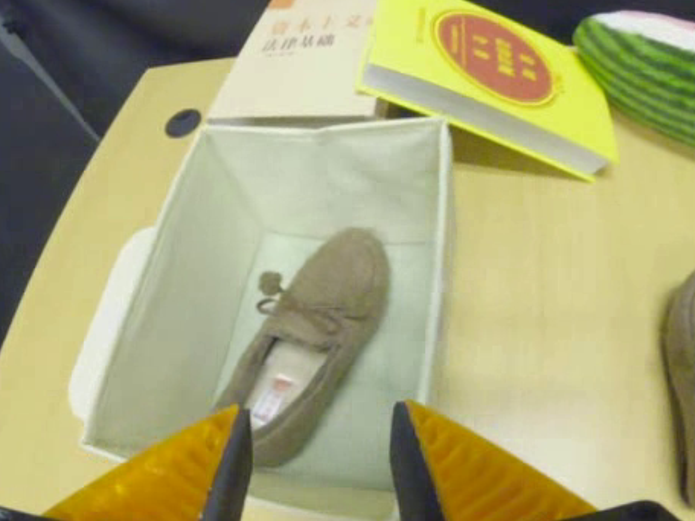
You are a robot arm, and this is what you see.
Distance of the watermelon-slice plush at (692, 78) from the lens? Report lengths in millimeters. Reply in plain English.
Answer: The depth of the watermelon-slice plush at (692, 78) is 366 millimetres.
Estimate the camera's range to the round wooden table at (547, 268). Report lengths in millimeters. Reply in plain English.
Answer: In this image, the depth of the round wooden table at (547, 268) is roughly 432 millimetres.
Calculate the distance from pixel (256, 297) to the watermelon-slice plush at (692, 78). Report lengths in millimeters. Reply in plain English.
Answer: The straight-line distance between pixel (256, 297) and the watermelon-slice plush at (692, 78) is 492 millimetres.
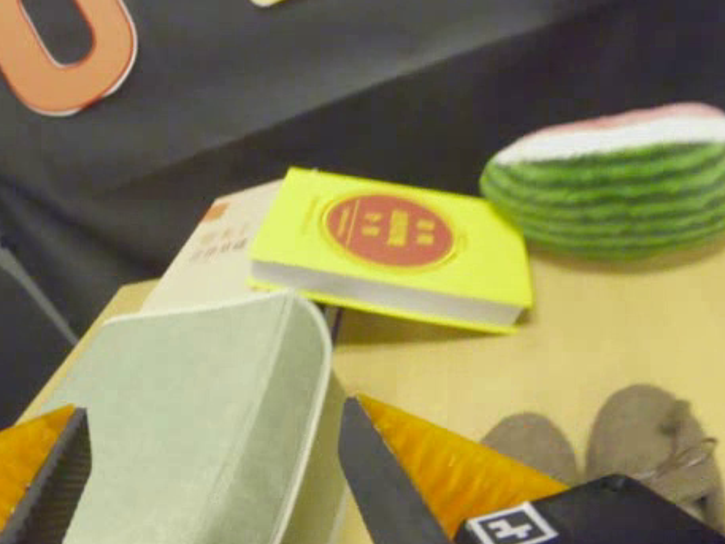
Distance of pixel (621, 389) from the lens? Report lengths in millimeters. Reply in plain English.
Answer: The depth of pixel (621, 389) is 376 millimetres.
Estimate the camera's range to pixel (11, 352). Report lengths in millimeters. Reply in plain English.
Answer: In this image, the depth of pixel (11, 352) is roughly 887 millimetres.
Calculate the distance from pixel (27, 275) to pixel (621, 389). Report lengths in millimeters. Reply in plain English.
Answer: The straight-line distance between pixel (27, 275) and pixel (621, 389) is 1098 millimetres.
